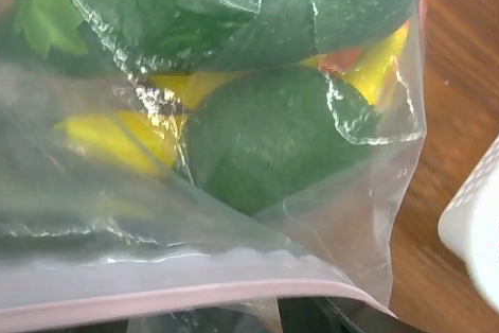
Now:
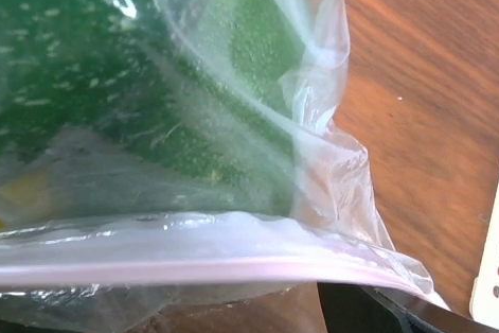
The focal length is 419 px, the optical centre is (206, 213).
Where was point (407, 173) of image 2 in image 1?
[435, 133]
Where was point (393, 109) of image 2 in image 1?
[439, 90]
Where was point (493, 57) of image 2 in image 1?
out of view
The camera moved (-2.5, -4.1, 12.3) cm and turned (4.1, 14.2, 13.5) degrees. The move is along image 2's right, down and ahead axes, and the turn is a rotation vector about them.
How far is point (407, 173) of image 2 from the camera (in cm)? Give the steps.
Same point in image 1: (435, 133)
Lens distortion: small
Corrected for the turn = (435, 133) rotated by (-4.1, -14.2, -13.5) degrees = (294, 135)
Parallax in x = 294 - 407 = -113 px
Pixels from centre = 294 - 206 = 88 px
Depth = (focal length * move right - pixels from centre * move ahead) / parallax = (419 * (-2.5) - 88 * 12.3) / (-113) = (-1047.5 - 1082.4) / (-113) = -2129.9 / (-113) = 18.8 cm
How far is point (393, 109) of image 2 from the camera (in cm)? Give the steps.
Same point in image 1: (439, 90)
Lens distortion: small
Corrected for the turn = (439, 90) rotated by (-4.1, -14.2, -13.5) degrees = (288, 97)
Parallax in x = 288 - 393 = -105 px
Pixels from centre = 288 - 206 = 82 px
Depth = (focal length * move right - pixels from centre * move ahead) / parallax = (419 * (-2.5) - 82 * 12.3) / (-105) = (-1047.5 - 1008.6) / (-105) = -2056.1 / (-105) = 19.6 cm
